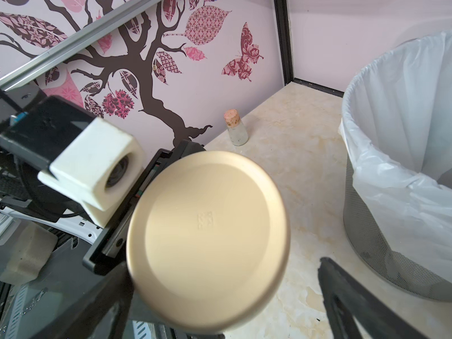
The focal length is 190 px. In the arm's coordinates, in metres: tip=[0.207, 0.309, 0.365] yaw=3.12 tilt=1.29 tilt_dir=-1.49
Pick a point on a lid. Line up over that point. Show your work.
Lid: pixel (208, 237)
Where the gripper would land: (227, 271)
Gap right in the image ~ -0.004 m
Gap up in the image ~ 0.010 m
Image right, in the arm's axes = (cos(yaw), sin(yaw)) = (cos(3.12), sin(3.12)) = (-1.000, 0.022)
Image up, in the arm's axes = (-sin(yaw), cos(yaw)) = (-0.022, -1.000)
Move = gap right * image right + gap up * image up = -0.004 * (-1.000, 0.022) + 0.010 * (-0.022, -1.000) = (0.004, -0.010) m
Goal = tip + move = (0.207, 0.309) + (0.004, -0.010) = (0.211, 0.299) m
Length of the move = sqrt(0.004**2 + (-0.010)**2) = 0.011 m
Lined up before moving (within 0.02 m)? 0.011 < 0.02, so yes
